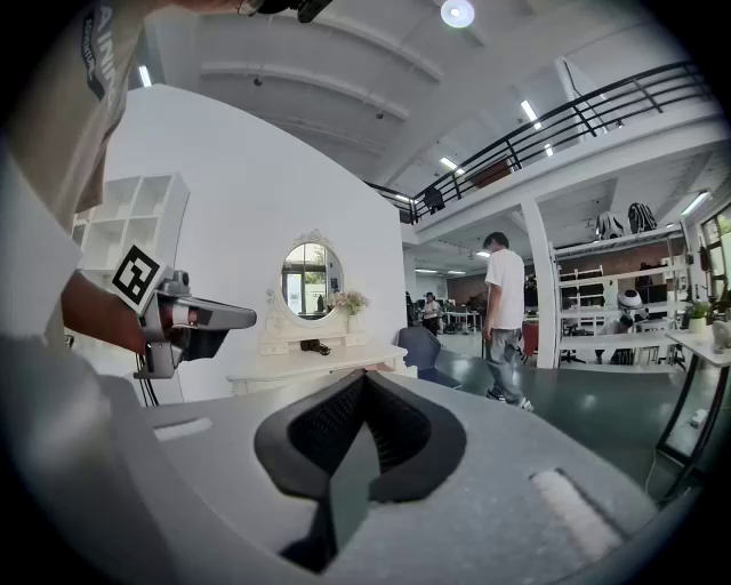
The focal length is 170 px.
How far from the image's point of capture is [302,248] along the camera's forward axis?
119.5 centimetres

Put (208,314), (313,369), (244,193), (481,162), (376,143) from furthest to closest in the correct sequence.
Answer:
(376,143) → (481,162) → (244,193) → (313,369) → (208,314)

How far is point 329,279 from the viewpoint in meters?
1.282

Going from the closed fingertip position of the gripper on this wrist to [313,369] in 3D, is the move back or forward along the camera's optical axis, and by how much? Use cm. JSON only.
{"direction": "forward", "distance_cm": 65.6}

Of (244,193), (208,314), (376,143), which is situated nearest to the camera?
(208,314)

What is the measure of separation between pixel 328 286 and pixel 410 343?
0.839 meters

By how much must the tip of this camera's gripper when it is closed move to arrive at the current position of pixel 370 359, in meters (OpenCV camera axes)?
(0.036, 0.328, 0.783)

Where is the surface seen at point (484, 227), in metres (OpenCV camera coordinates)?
(2.540, -1.289, 3.134)

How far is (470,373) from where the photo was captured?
6.997 feet

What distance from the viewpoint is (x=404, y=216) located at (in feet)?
12.868

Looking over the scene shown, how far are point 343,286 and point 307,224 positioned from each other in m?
0.537

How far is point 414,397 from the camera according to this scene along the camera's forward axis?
73 mm

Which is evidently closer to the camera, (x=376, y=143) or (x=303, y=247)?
(x=303, y=247)

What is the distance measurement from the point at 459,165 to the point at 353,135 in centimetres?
289.1

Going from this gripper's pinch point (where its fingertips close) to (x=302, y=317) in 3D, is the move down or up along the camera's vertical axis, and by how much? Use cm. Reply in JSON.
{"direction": "down", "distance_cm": 14.8}

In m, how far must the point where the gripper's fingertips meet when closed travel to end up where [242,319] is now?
0.183

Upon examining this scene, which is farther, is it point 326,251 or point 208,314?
point 326,251

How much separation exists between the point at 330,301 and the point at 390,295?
55.4cm

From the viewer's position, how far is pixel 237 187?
98.7 centimetres

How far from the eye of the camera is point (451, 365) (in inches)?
101.82

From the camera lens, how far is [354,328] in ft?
4.005

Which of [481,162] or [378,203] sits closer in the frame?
[378,203]

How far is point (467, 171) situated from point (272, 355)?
406.4cm

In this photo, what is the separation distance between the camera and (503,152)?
1.967m

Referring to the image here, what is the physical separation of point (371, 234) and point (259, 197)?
37.51 inches

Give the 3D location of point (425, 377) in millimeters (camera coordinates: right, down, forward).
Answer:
(497, 736, 1291)

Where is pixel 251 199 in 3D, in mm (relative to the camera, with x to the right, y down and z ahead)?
(-818, -644, 1035)
